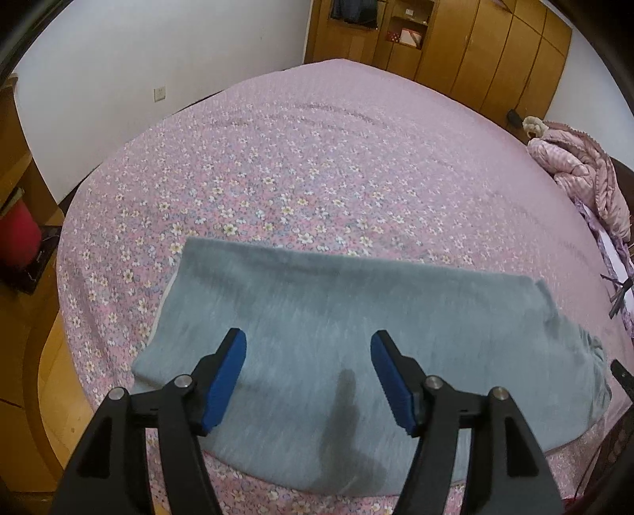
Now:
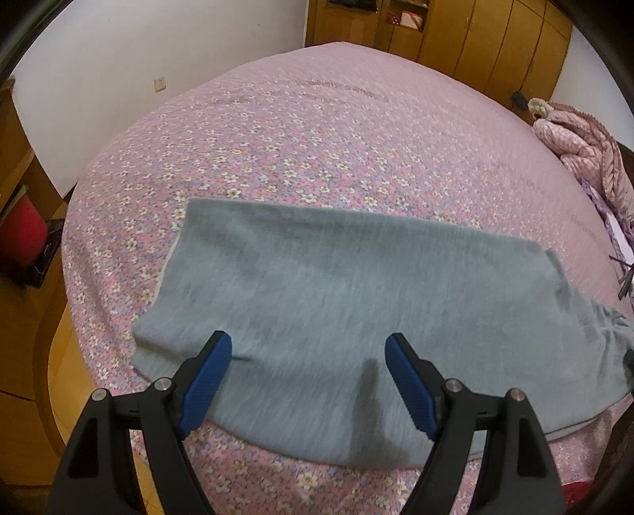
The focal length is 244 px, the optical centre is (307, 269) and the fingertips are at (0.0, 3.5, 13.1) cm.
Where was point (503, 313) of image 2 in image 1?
[490, 350]
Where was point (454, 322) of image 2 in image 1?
[442, 364]
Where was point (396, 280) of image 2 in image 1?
[388, 323]
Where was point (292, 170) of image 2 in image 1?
[289, 206]
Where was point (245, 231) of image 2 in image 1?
[242, 273]
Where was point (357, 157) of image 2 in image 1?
[354, 192]
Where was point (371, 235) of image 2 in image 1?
[366, 280]
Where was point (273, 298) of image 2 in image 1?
[270, 342]
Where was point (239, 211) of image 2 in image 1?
[237, 254]
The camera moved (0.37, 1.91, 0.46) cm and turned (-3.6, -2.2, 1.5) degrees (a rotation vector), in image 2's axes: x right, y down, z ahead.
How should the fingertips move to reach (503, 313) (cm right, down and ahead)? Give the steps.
In image 1: (490, 350)
Lens distortion: too large to triangulate
Estimated depth ≈ 14.7 cm
Right of the camera ≈ 15.8 cm
Down from the camera ≈ 3.5 cm
Offset = (right, down, depth) − fingertips = (15.8, 3.5, 14.7) − (0.0, 3.5, 13.1) = (15.8, 0.0, 1.6) cm
Between the fingers? no
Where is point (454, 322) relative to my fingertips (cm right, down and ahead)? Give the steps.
In image 1: (442, 364)
Lens distortion: too large to triangulate
Estimated depth ≈ 14.3 cm
Right of the camera ≈ 10.1 cm
Down from the camera ≈ 3.6 cm
Offset = (right, down, depth) − fingertips = (10.1, 3.6, 14.3) − (0.0, 3.5, 13.1) = (10.1, 0.1, 1.2) cm
Between the fingers? no
